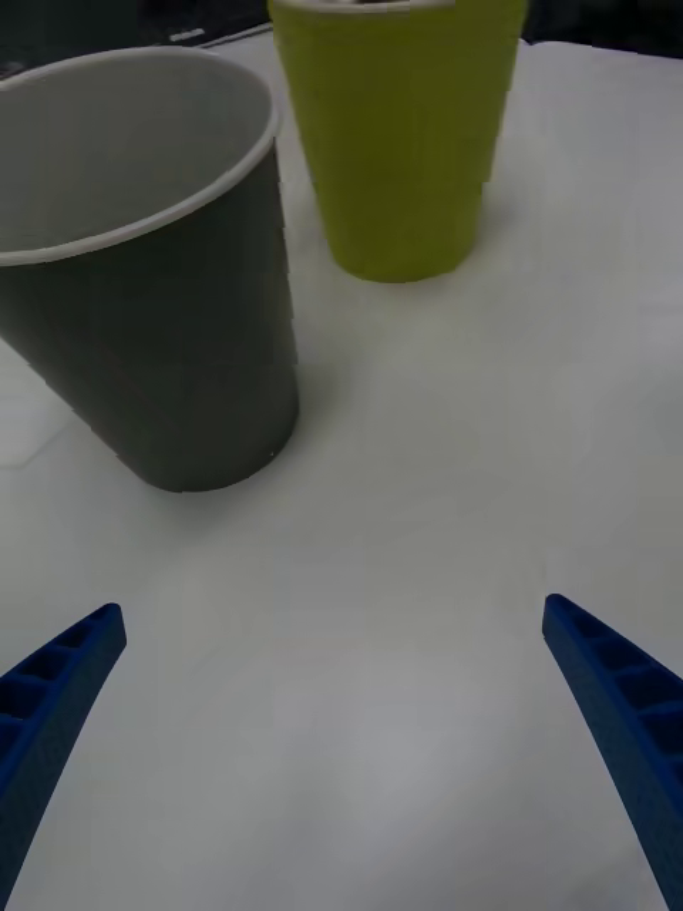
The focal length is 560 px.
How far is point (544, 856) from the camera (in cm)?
28.5
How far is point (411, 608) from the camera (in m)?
0.364
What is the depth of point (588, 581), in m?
0.363
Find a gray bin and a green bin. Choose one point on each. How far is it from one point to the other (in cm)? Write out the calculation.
Gray bin: pixel (150, 285), depth ≈ 25.7 cm
Green bin: pixel (397, 135), depth ≈ 41.7 cm
Gap across the image ≈ 20.9 cm
Depth gap = 41.7 - 25.7 = 16.0 cm
Distance = sqrt(gap across the image^2 + depth gap^2) = sqrt(20.9^2 + 16.0^2) = 26.3 cm
